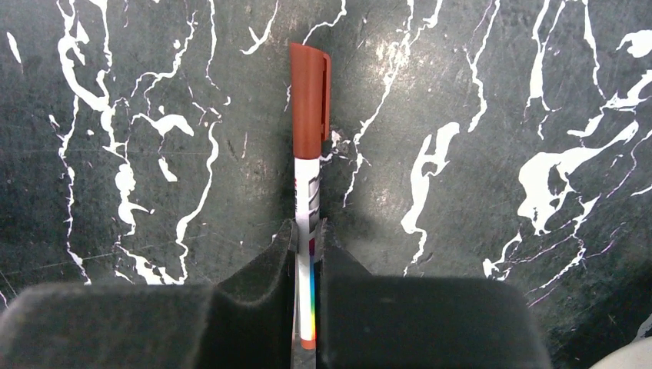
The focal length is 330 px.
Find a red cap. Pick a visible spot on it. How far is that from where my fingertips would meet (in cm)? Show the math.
Where the fingertips would meet: pixel (308, 227), depth ≈ 14.9 cm
Red cap: pixel (308, 59), depth ≈ 11.5 cm
Ahead = object depth − fingertip depth = 11.5 − 14.9 = -3.4 cm
Right of the fingertips ≈ 0.2 cm
Down from the fingertips ≈ -6.2 cm
Distance = √(ahead² + right² + down²) = √((-3.4)² + 0.2² + (-6.2)²) = 7.1 cm
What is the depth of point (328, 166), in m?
0.141
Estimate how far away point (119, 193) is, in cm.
14.6
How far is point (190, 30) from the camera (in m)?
0.122
